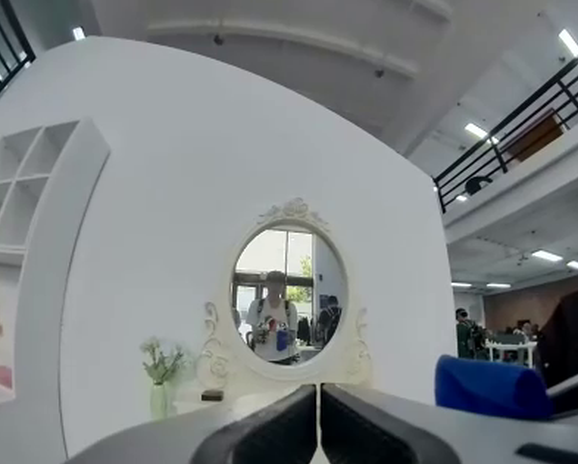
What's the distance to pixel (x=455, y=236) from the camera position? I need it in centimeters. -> 297.7 centimeters.
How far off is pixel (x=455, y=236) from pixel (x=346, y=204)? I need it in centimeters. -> 305.6 centimeters.
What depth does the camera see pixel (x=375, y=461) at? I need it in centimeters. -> 4.8 centimeters.
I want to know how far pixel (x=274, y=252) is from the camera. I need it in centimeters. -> 90.6 centimeters.
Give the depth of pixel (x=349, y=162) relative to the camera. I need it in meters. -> 1.170 meters.
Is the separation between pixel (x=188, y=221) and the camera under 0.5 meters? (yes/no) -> No.
